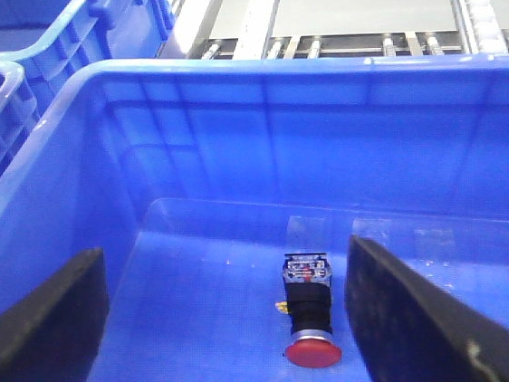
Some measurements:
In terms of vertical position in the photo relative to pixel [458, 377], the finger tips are further up.
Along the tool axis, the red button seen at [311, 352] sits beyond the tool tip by 0.13 m.
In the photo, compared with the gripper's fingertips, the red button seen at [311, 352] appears lower.
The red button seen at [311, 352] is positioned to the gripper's right.
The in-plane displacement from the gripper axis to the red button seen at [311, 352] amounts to 0.06 m to the right and 0.15 m down.
